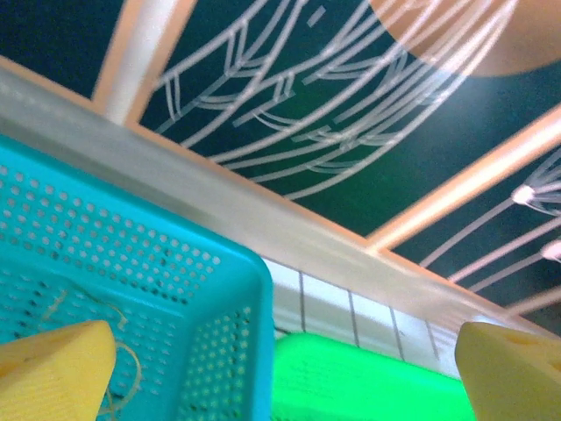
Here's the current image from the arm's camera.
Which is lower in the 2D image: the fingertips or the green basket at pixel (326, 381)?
The green basket at pixel (326, 381) is lower in the 2D image.
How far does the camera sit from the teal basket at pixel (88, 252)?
About 31.0 centimeters.
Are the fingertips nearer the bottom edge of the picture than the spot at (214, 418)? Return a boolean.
False.
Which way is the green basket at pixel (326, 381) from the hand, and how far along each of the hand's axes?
Shift 5.1 centimeters right, 26.7 centimeters down and 19.3 centimeters forward.
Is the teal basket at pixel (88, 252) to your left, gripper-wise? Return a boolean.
True
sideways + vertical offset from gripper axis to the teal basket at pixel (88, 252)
The in-plane displacement from the gripper axis to the teal basket at pixel (88, 252) amounts to 17.3 centimeters left and 9.7 centimeters down.
